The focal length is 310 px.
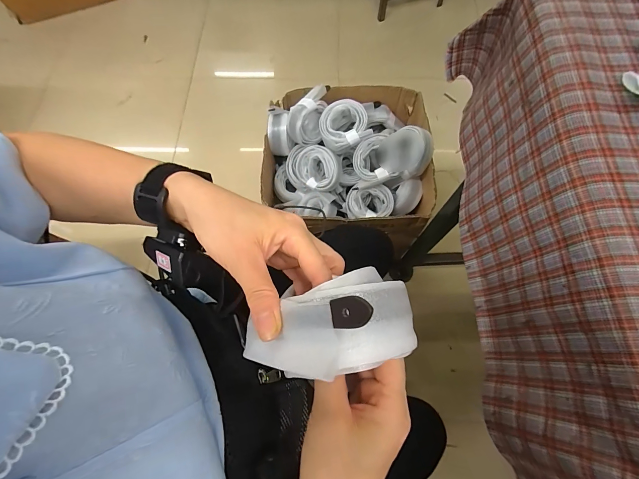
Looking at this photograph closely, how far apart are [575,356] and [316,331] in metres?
0.196

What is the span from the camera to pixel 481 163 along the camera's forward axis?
34.2 cm

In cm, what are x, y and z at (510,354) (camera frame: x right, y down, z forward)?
(17.6, 10.5, 28.2)

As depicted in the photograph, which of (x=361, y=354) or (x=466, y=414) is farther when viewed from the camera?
(x=466, y=414)

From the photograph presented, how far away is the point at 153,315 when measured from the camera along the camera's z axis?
0.770 ft

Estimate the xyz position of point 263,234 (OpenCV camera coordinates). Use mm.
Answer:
(-39, -4, 218)

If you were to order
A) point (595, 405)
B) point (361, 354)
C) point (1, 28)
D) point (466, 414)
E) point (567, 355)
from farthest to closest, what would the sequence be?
1. point (1, 28)
2. point (466, 414)
3. point (567, 355)
4. point (595, 405)
5. point (361, 354)

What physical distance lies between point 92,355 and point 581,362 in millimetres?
326

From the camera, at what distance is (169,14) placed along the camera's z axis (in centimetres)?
123.8

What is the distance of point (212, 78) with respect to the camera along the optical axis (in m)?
1.402

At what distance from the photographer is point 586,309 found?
0.694ft

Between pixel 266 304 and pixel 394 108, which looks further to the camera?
pixel 394 108

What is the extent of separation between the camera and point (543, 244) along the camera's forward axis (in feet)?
0.820

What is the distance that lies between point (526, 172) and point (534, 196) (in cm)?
2.5

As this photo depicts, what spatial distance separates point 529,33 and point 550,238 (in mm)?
194

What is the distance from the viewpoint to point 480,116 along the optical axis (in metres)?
0.346

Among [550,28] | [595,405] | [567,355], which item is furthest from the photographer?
[550,28]

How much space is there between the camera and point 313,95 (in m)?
0.733

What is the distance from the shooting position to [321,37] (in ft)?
4.441

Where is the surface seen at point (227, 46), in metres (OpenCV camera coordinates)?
(-0.395, -0.826, 1.318)

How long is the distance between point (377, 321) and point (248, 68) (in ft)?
4.865

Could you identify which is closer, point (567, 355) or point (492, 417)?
point (567, 355)

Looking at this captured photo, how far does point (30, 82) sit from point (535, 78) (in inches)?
69.13
